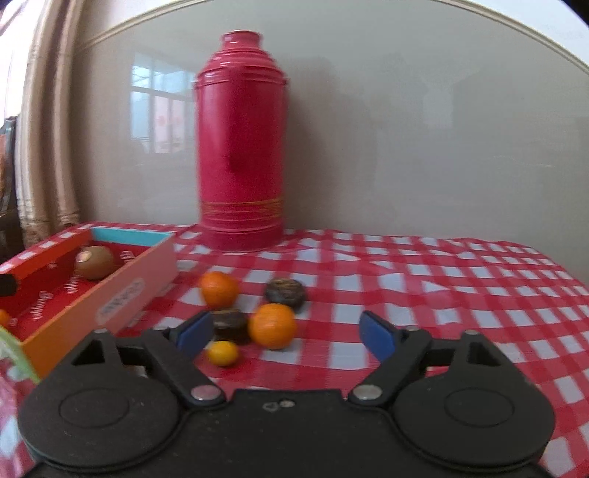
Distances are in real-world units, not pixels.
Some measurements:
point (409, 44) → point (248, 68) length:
343 mm
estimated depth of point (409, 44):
394 mm
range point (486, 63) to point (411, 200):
379 mm
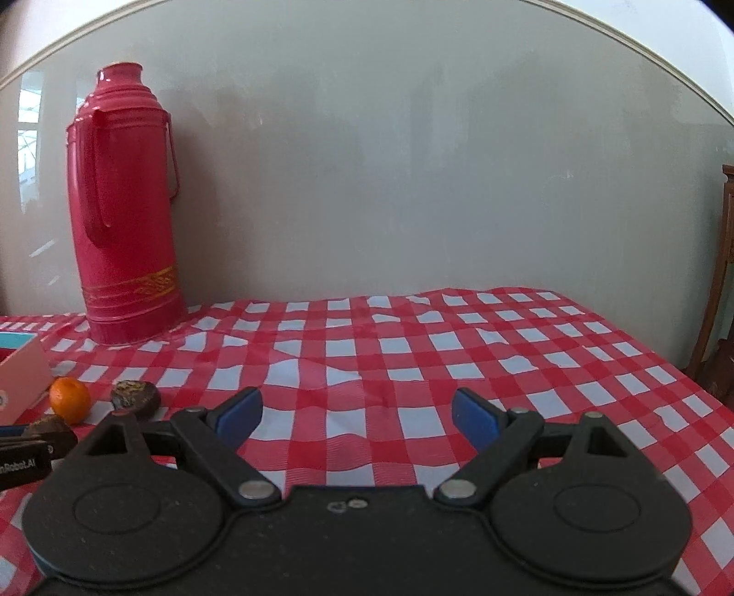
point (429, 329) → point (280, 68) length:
426 mm
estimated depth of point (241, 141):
433 mm
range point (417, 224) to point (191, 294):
368 mm
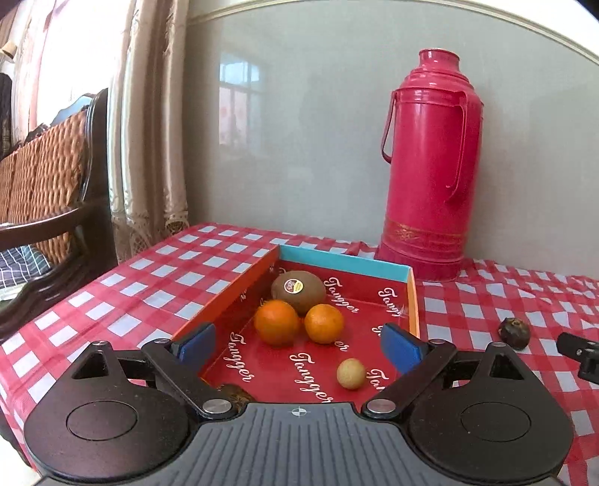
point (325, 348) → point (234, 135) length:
520 mm
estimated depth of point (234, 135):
585 mm
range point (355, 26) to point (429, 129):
314 mm
